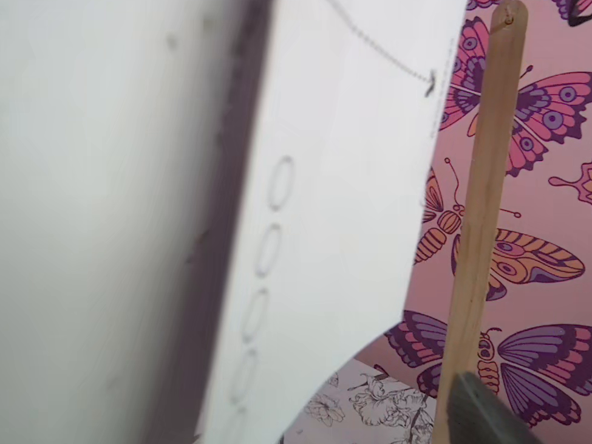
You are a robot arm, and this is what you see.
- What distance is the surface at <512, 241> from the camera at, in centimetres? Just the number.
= 59.8
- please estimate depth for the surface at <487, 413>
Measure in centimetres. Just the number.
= 8.2
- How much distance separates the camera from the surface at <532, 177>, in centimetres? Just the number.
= 57.1
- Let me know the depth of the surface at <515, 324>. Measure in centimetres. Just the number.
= 61.2
